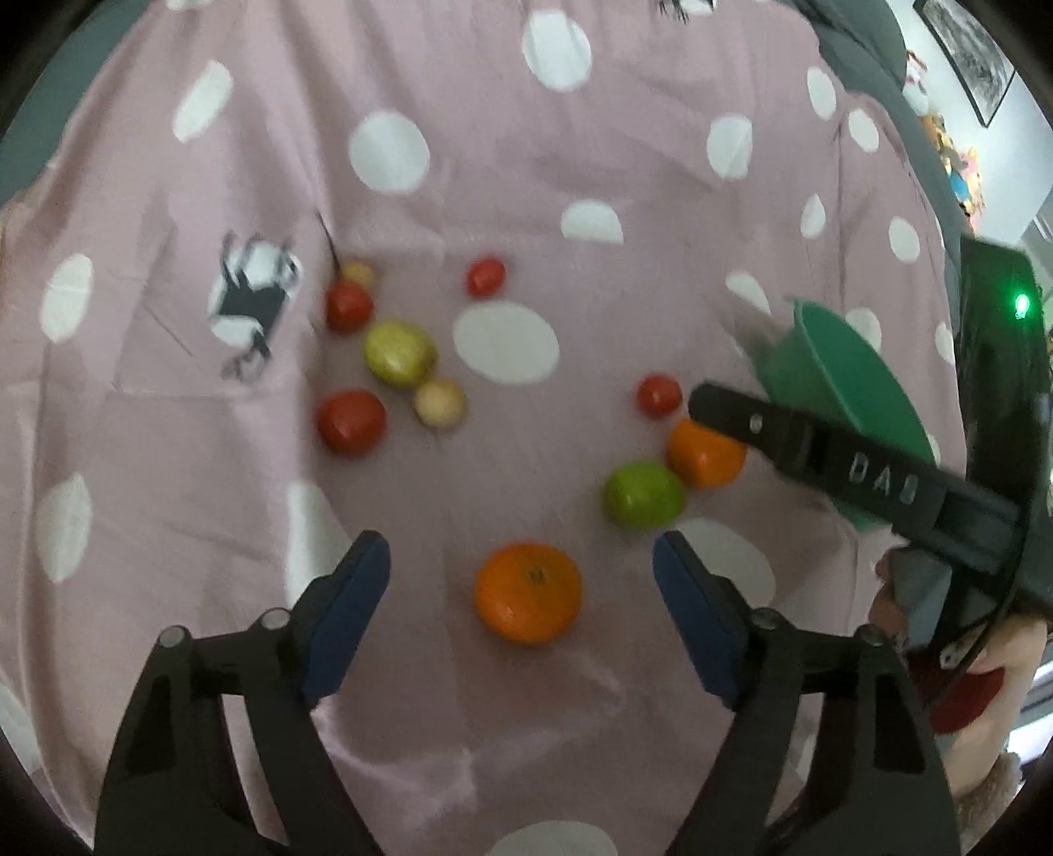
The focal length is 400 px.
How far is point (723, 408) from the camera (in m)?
0.14
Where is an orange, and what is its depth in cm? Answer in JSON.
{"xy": [528, 587], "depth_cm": 14.0}
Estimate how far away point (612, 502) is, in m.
0.19
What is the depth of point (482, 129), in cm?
26.1
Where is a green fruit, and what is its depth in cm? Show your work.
Location: (645, 494)
Opposite edges: (645, 461), (645, 529)
Apparent size = 529 - 461 = 68 px
Physical size ≈ 3.3 cm
Depth = focal length × physical size / apparent size = 400 × 3.3 / 68 = 19.4 cm
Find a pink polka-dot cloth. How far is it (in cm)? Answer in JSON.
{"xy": [663, 180], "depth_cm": 32.0}
